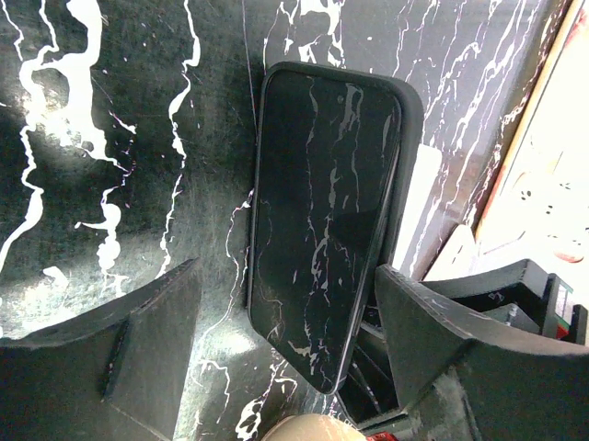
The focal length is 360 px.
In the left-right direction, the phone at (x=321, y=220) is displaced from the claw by 1.3 cm to the right.
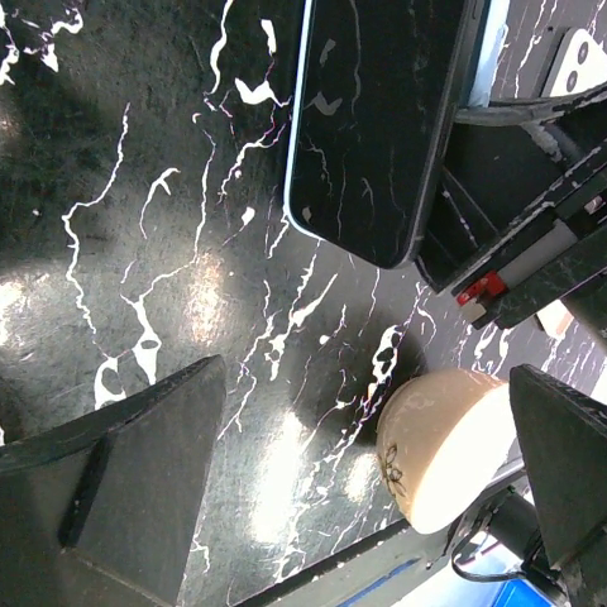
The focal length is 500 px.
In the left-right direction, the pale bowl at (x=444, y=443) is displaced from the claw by 4.2 cm to the right.
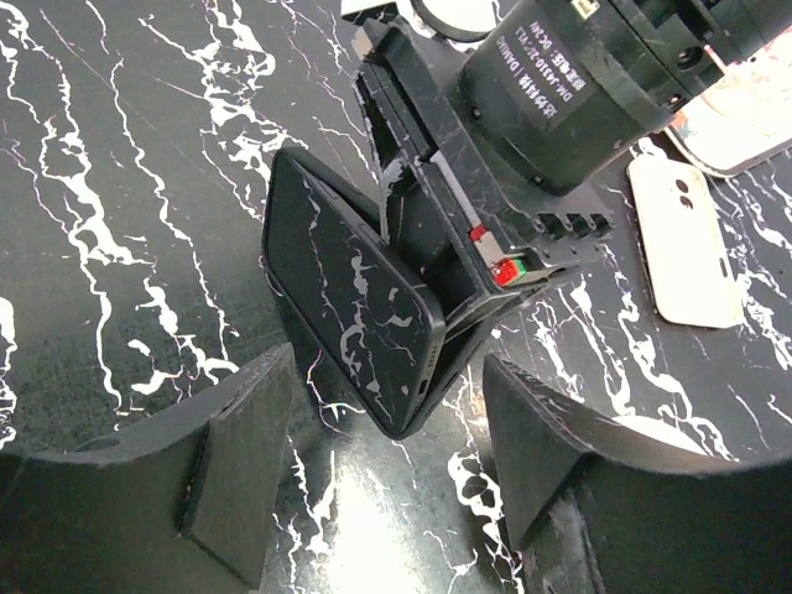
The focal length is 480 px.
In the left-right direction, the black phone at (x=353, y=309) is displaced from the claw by 1.7 cm to the left.
